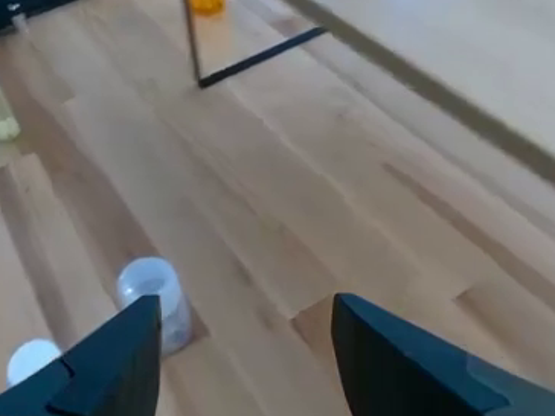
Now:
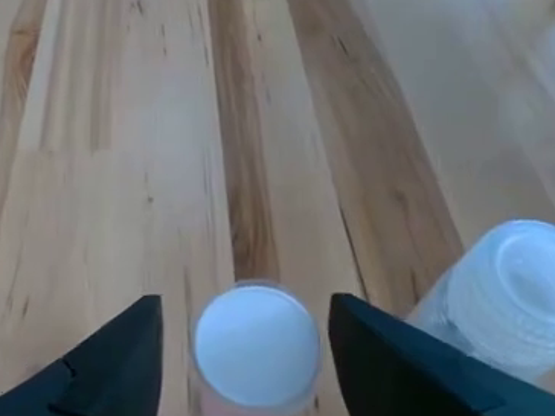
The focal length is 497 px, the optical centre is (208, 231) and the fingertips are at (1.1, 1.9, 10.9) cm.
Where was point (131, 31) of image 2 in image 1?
out of view
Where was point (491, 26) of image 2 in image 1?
[161, 123]
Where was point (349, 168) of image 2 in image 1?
[98, 249]
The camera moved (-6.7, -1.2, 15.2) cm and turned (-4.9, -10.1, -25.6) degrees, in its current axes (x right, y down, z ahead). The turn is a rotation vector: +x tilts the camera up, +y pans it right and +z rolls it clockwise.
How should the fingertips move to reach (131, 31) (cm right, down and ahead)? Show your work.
In image 1: out of view, so can't triangulate
Depth ≈ 25.3 cm
Right of the camera = (x − centre x) × depth ÷ focal length = (131 − 208) × 25.3 ÷ 497 = -3.9 cm
Down from the camera = (y − centre y) × depth ÷ focal length = (31 − 231) × 25.3 ÷ 497 = -10.2 cm
From the fingertips = (right, down, depth) − fingertips = (-3.9, -10.2, 25.3) − (1.1, 1.9, 10.9) = (-5.0, -12.1, 14.4) cm
Between the fingers? no
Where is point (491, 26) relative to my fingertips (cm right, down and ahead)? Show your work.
In image 1: (161, 123)
Lens distortion: small
Without the rotation = (161, 123) rotated by (4.9, 10.1, 25.6) degrees = (308, 87)
Disparity in x = 308 − 491 = -183 px
Pixels from centre = 308 − 208 = 100 px
Depth = (focal length × move right − pixels from centre × move ahead) ÷ disparity = (497 × (-6.7) − 100 × 15.2) ÷ (-183) = (-3329.9 − 1520) ÷ (-183) = -4849.9 ÷ (-183) = 26.5 cm
Right of the camera ≈ 15.3 cm
Down from the camera ≈ -11.1 cm
From the fingertips = (right, down, depth) − fingertips = (15.3, -11.1, 26.5) − (1.1, 1.9, 10.9) = (14.2, -13.0, 15.6) cm
Between the fingers? no
